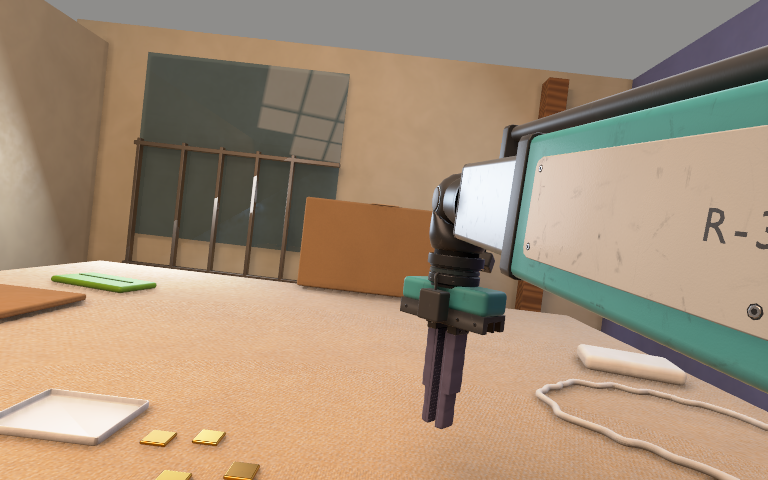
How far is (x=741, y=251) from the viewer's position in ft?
0.426

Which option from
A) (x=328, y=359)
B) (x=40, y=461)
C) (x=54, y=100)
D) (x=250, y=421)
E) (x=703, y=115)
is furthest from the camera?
(x=54, y=100)

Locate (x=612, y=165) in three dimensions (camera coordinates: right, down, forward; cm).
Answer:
(10.1, -3.3, 19.3)

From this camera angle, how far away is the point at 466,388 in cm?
106.1

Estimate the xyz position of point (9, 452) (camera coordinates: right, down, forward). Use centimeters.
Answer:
(-51.0, 29.0, 59.5)

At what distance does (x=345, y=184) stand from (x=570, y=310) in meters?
1.866

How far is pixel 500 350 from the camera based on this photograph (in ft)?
4.843

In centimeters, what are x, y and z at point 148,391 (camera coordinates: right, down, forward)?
(-45.2, 29.1, 83.7)

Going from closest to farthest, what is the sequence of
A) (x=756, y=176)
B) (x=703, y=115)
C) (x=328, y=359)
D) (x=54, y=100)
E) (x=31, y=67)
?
(x=756, y=176) < (x=703, y=115) < (x=328, y=359) < (x=31, y=67) < (x=54, y=100)

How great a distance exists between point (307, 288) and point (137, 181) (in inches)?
66.35

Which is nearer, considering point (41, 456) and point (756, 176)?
point (756, 176)

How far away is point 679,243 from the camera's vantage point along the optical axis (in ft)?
0.500

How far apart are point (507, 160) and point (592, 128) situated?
0.385 ft

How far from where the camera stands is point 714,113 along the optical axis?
14.6 cm

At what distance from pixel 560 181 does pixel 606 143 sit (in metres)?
0.037

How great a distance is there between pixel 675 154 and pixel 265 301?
5.987 feet

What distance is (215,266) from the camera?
3.193 metres

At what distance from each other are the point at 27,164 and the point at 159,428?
8.835 feet

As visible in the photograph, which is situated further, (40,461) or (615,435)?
(615,435)

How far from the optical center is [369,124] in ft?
10.341

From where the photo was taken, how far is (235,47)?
315.7 centimetres

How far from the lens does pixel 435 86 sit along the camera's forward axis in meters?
3.138

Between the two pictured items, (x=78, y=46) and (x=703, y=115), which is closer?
(x=703, y=115)
